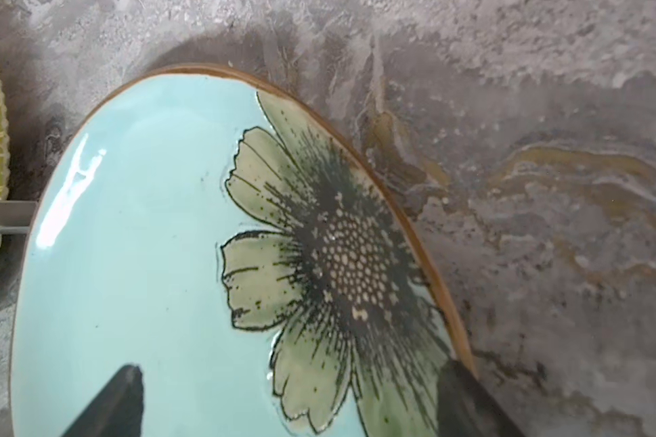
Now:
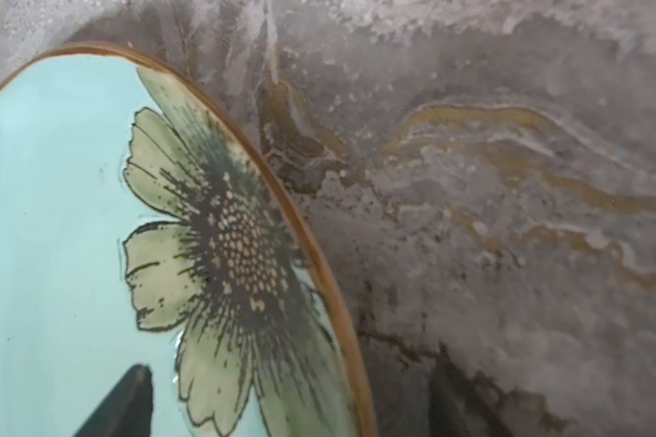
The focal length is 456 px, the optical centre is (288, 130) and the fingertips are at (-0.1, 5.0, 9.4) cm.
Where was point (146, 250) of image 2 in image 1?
[245, 256]
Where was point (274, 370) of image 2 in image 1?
[375, 374]
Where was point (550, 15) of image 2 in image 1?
out of view
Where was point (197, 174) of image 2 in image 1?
[305, 191]
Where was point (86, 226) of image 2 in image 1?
[183, 229]
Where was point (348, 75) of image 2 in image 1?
[454, 111]
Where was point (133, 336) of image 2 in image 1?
[227, 333]
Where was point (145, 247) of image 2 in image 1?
[244, 253]
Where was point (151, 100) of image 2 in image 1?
[267, 121]
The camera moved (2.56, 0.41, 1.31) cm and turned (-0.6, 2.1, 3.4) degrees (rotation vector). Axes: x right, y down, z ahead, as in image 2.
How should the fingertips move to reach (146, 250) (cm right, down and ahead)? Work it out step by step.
Match in image 1: (245, 256)
Lens distortion: small
Corrected for the turn = (245, 256) rotated by (0.6, -2.1, -3.4) degrees = (236, 254)
Disparity in x = 236 − 146 = 90 px
Pixels from centre = 236 − 288 = -52 px
Depth = (focal length × move right − pixels from centre × move ahead) ÷ disparity = (456 × 2.56 − (-52) × 1.31) ÷ 90 = (1167.36 − (-68.12)) ÷ 90 = 1235.48 ÷ 90 = 13.7 cm
Right of the camera ≈ -4.3 cm
Down from the camera ≈ 3.4 cm
Offset = (right, down, depth) − fingertips = (-4.3, 3.4, 13.7) − (-0.1, 5.0, 9.4) = (-4.2, -1.6, 4.3) cm
Would the fingertips close on that exact spot? no
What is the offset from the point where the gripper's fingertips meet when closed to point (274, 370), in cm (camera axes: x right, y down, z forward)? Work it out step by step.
Match in image 1: (375, 374)
Lens distortion: small
Corrected for the turn = (375, 374) rotated by (0.6, -2.1, -3.4) degrees = (371, 361)
Disparity in x = 371 − 274 = 97 px
Pixels from centre = 371 − 288 = 83 px
Depth = (focal length × move right − pixels from centre × move ahead) ÷ disparity = (456 × 2.56 − 83 × 1.31) ÷ 97 = (1167.36 − 108.73) ÷ 97 = 1058.63 ÷ 97 = 10.9 cm
Right of the camera ≈ -0.3 cm
Down from the camera ≈ 5.4 cm
Offset = (right, down, depth) − fingertips = (-0.3, 5.4, 10.9) − (-0.1, 5.0, 9.4) = (-0.2, 0.4, 1.5) cm
Would the fingertips close on that exact spot? maybe
